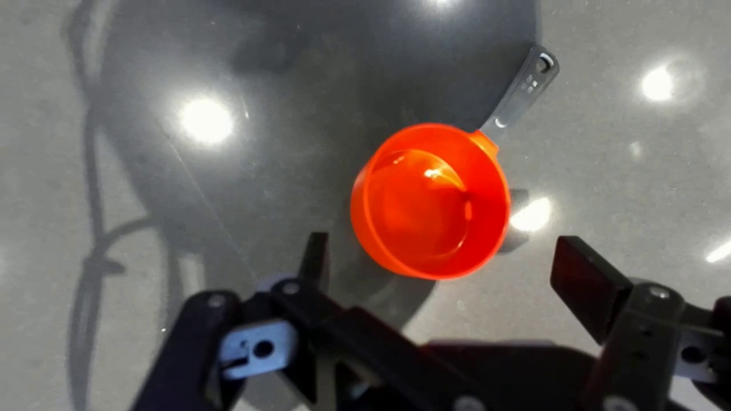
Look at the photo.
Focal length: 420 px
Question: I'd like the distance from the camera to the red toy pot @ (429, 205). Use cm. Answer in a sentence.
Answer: The red toy pot @ (429, 205) lies at roughly 23.4 cm from the camera.

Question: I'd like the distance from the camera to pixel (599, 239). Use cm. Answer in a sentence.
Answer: Pixel (599, 239) lies at roughly 24.5 cm from the camera.

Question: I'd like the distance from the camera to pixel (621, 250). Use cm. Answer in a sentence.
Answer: Pixel (621, 250) lies at roughly 24.6 cm from the camera.

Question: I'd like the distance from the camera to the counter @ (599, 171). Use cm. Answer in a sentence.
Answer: The counter @ (599, 171) lies at roughly 24.3 cm from the camera.

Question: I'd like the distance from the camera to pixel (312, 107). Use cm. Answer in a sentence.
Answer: Pixel (312, 107) lies at roughly 23.2 cm from the camera.

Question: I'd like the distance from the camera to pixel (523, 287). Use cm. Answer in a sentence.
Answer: Pixel (523, 287) lies at roughly 24.4 cm from the camera.

